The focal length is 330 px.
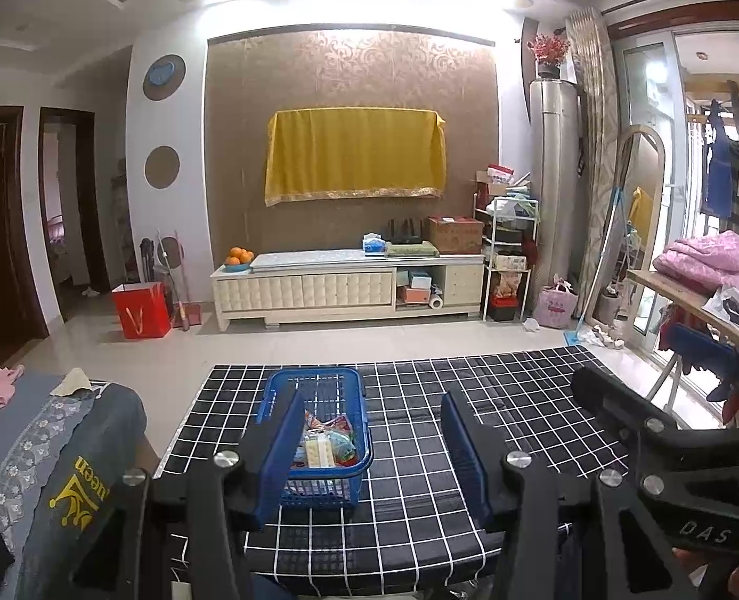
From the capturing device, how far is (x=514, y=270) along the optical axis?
77.67 inches

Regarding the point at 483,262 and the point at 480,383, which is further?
the point at 483,262

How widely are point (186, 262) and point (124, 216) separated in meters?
1.497

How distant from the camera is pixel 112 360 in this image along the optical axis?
157.5cm

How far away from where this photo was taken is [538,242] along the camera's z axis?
1.988m

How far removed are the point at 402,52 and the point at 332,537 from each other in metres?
2.517

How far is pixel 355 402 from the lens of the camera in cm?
57.8

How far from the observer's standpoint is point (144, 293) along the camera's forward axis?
5.689ft

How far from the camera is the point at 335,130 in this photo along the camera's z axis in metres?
1.880

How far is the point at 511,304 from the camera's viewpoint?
2.060 m

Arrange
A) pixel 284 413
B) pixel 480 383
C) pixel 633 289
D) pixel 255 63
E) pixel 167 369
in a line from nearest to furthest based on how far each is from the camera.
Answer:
1. pixel 284 413
2. pixel 480 383
3. pixel 167 369
4. pixel 255 63
5. pixel 633 289

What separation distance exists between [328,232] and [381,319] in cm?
68.6

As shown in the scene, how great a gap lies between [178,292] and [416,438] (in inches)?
85.51

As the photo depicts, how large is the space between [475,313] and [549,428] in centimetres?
160.4

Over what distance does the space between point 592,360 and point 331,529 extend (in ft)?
2.869

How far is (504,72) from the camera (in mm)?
1872

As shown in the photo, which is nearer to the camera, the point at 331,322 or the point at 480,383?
the point at 480,383

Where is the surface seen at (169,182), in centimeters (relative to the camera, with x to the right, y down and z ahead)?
(-141.7, -84.8, 189.8)

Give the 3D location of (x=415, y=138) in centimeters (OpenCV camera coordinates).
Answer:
(30.3, -107.1, 195.5)

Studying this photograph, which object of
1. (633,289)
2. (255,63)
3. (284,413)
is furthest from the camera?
(633,289)

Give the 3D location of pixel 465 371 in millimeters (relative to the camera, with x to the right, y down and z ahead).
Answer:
(256, 189, 825)

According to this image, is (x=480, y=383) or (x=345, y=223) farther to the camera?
(x=345, y=223)

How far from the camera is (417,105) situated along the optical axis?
1932 millimetres
